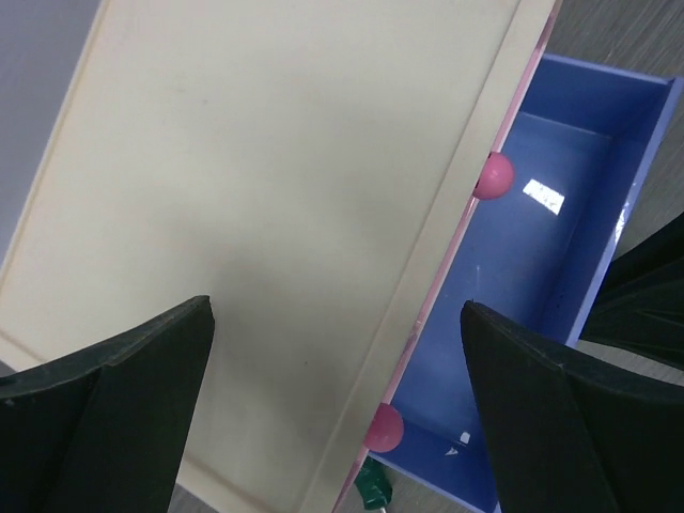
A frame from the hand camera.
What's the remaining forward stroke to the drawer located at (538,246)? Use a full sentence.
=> Depth-wise, along the approach, the drawer located at (538,246) lies in front of the fingers by 93 mm.
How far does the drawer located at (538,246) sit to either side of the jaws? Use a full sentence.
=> The horizontal offset in the image from the tool tip to the drawer located at (538,246) is 126 mm to the right.
